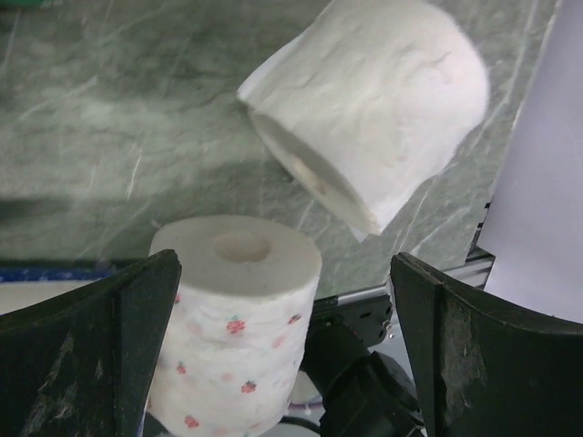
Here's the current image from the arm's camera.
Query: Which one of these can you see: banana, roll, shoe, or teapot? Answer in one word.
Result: Roll
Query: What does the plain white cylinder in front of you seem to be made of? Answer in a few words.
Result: Soft paper
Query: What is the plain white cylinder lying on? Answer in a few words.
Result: A grey-green marbled surface
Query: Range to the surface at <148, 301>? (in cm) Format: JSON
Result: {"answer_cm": 11.7}
